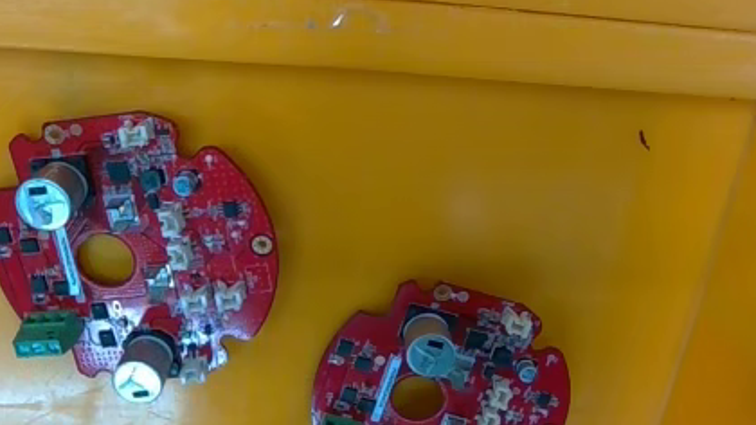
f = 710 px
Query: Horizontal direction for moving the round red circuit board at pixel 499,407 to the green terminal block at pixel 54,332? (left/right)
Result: left
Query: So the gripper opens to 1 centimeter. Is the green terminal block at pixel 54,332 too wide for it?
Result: yes
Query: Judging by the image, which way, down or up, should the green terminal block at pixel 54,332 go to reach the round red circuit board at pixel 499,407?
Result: down
